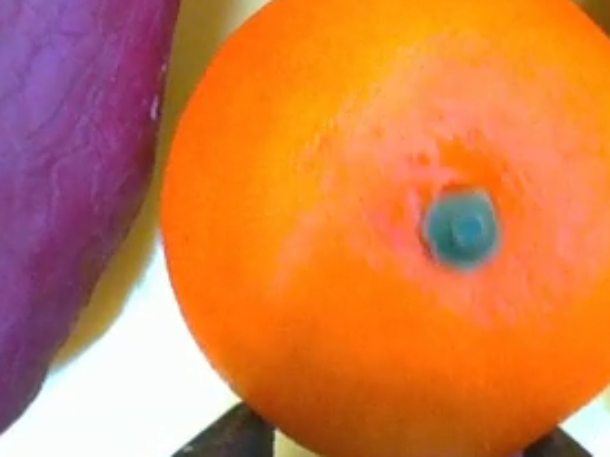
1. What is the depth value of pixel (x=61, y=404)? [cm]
17.9 cm or so.
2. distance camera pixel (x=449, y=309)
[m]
It's roughly 0.110 m from the lens.
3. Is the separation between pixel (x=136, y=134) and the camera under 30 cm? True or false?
True.
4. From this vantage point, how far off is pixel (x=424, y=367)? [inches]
It's about 4.4 in away.
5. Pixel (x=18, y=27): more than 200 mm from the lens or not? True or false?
False.
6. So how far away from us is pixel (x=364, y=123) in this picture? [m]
It's 0.110 m away.
